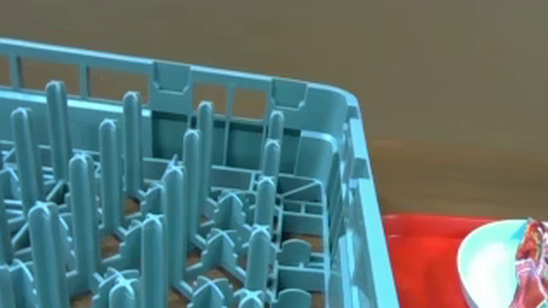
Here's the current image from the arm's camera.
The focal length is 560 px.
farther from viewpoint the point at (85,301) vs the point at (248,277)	point at (85,301)
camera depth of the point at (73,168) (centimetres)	32.6
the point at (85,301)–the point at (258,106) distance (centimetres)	20.8
